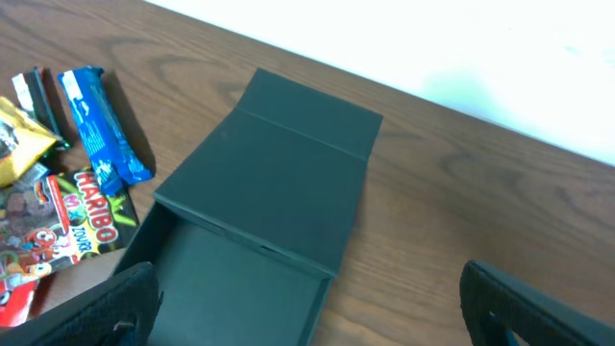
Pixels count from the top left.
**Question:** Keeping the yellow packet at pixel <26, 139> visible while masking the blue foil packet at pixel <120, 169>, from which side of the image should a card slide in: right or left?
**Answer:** Right

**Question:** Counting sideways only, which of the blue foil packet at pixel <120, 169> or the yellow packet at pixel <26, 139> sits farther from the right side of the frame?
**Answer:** The yellow packet

